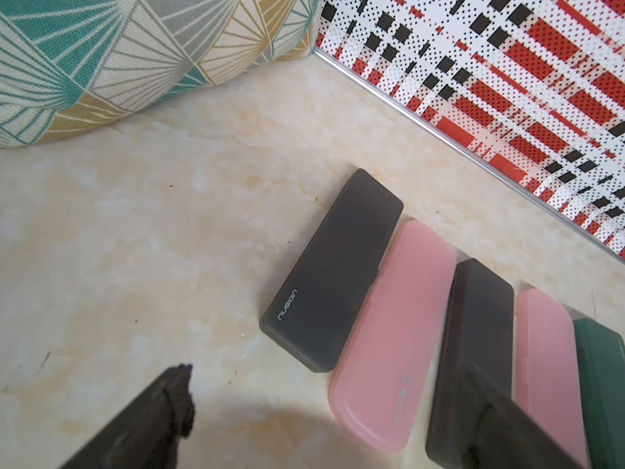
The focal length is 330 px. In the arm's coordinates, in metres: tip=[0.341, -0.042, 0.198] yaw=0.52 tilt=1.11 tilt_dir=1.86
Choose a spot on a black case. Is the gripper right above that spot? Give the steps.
Black case: at (309, 319)
Spot straight below the gripper: (211, 412)
Offset right in the image ≈ 0.065 m
Offset up in the image ≈ 0.061 m
Image right, in the arm's axes = (cos(yaw), sin(yaw)) = (cos(0.52), sin(0.52)) = (0.868, 0.497)
Image up, in the arm's axes = (-sin(yaw), cos(yaw)) = (-0.497, 0.868)
Move = offset right × image right + offset up × image up = 0.065 × (0.868, 0.497) + 0.061 × (-0.497, 0.868) = (0.026, 0.085) m
New position = tip + move = (0.341, -0.042) + (0.026, 0.085) = (0.367, 0.043) m
Length of the move = √(0.026² + 0.085²) = 0.089 m
Lined up (within 0.02 m)? 0.089 ≥ 0.02, so no
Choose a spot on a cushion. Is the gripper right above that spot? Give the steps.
Cushion: at (69, 14)
Spot straight below the gripper: (211, 412)
Offset right in the image ≈ -0.135 m
Offset up in the image ≈ 0.181 m
Image right, in the arm's axes = (cos(yaw), sin(yaw)) = (cos(0.52), sin(0.52)) = (0.868, 0.497)
Image up, in the arm's axes = (-sin(yaw), cos(yaw)) = (-0.497, 0.868)
Move = offset right × image right + offset up × image up = -0.135 × (0.868, 0.497) + 0.181 × (-0.497, 0.868) = (-0.207, 0.090) m
New position = tip + move = (0.341, -0.042) + (-0.207, 0.090) = (0.134, 0.048) m
Length of the move = √((-0.207)² + 0.090²) = 0.226 m
Lined up (within 0.02 m)? 0.226 ≥ 0.02, so no
